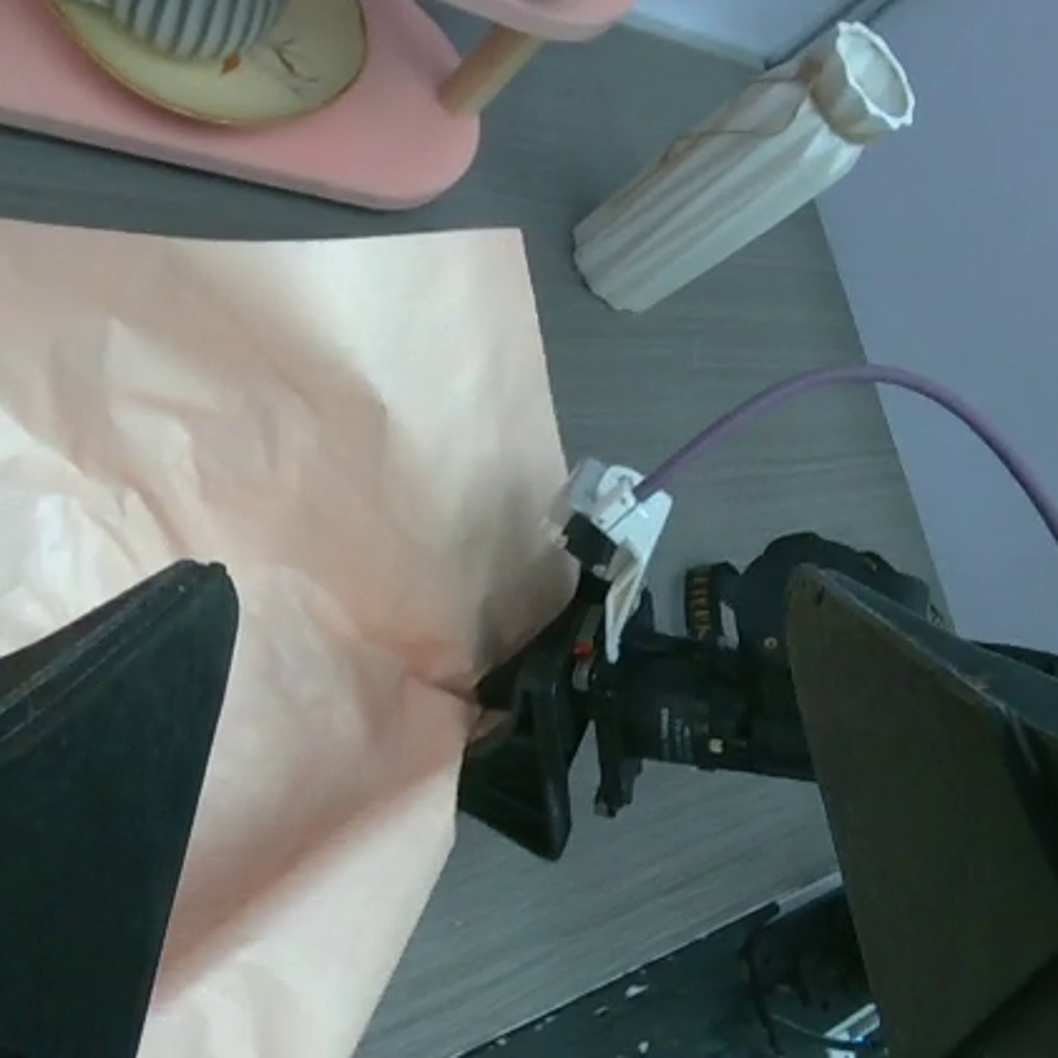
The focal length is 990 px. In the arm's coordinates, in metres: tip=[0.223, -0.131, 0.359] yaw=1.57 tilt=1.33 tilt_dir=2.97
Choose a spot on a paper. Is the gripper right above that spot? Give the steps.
Paper: pixel (6, 415)
Where the gripper would land: (42, 771)
Gap right in the picture ~ -0.042 m
Gap up in the picture ~ 0.154 m
Picture right, in the arm's axes = (cos(yaw), sin(yaw)) = (cos(1.57), sin(1.57)) = (0.001, 1.000)
Picture up, in the arm's axes = (-sin(yaw), cos(yaw)) = (-1.000, 0.001)
Move = gap right * picture right + gap up * picture up = -0.042 * (0.001, 1.000) + 0.154 * (-1.000, 0.001) = (-0.154, -0.042) m
Target = tip + move = (0.223, -0.131) + (-0.154, -0.042) = (0.069, -0.173) m
Distance to move = sqrt((-0.154)**2 + (-0.042)**2) = 0.160 m
Lined up (within 0.02 m)? 0.160 >= 0.02, so no
